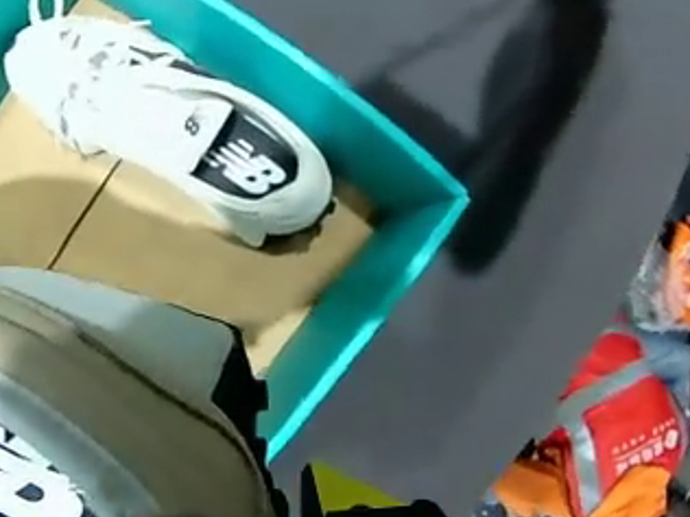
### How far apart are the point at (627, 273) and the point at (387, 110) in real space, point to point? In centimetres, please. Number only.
33.3

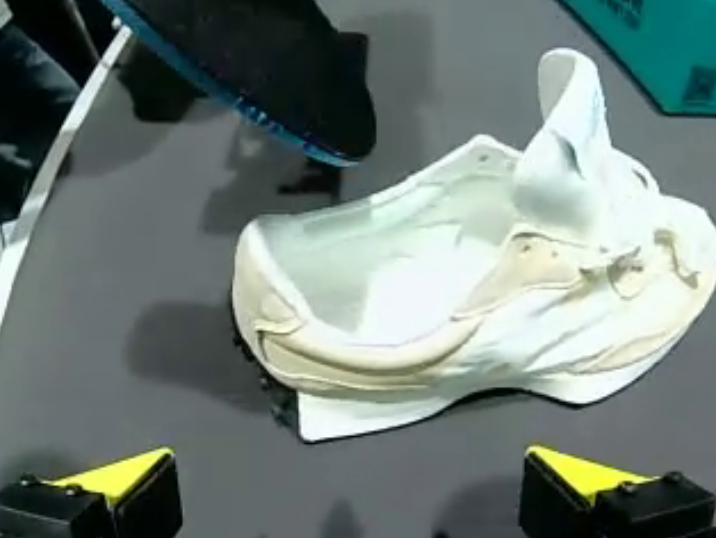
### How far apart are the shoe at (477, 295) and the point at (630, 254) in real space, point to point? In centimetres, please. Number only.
8.7

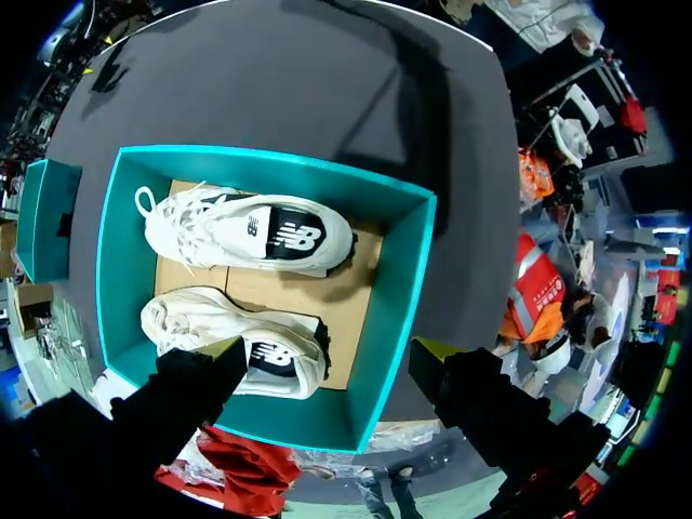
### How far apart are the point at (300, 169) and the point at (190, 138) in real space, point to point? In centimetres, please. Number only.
28.1

